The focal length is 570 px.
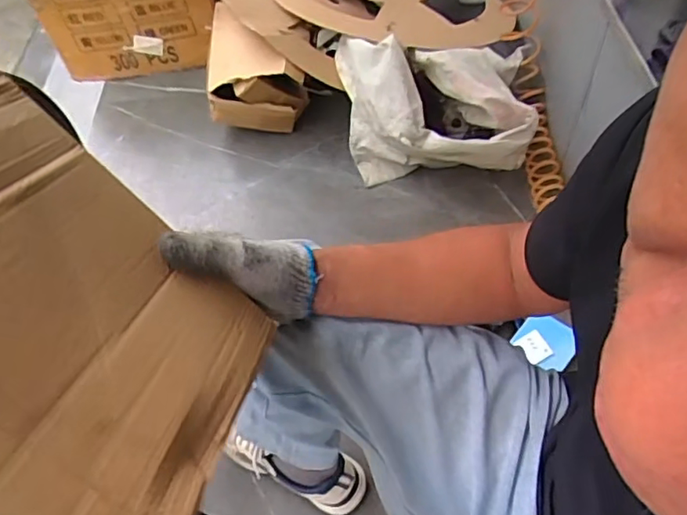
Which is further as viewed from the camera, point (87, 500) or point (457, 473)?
point (457, 473)

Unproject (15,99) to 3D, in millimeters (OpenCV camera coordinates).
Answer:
(-224, -108, 394)

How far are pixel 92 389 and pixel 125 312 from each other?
0.060 metres

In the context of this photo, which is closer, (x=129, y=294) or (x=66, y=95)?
(x=129, y=294)

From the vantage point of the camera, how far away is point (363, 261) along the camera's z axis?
1.689ft

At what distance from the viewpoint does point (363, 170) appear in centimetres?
126.3

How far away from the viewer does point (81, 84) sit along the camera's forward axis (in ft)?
5.213

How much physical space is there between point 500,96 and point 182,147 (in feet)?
2.544

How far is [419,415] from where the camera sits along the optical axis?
53.1 centimetres

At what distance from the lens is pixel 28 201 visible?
14.05 inches

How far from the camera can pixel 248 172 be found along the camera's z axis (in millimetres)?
1330

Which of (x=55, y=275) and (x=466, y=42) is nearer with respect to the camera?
(x=55, y=275)

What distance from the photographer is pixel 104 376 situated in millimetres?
334

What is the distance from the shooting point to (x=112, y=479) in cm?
29.9

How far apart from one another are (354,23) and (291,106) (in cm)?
22.6

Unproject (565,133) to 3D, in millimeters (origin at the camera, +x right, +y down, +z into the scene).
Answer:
(438, -245, 1129)

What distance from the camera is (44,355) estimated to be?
31.3cm

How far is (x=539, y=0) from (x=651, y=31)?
10.39 inches

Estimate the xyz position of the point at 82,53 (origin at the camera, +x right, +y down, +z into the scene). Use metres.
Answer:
(-0.672, -0.526, 1.485)

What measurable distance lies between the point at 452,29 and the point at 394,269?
0.900 m

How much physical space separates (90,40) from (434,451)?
4.557ft

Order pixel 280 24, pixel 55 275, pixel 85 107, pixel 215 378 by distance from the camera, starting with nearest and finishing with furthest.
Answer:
pixel 55 275
pixel 215 378
pixel 280 24
pixel 85 107

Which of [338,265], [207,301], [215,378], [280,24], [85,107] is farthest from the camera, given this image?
[85,107]
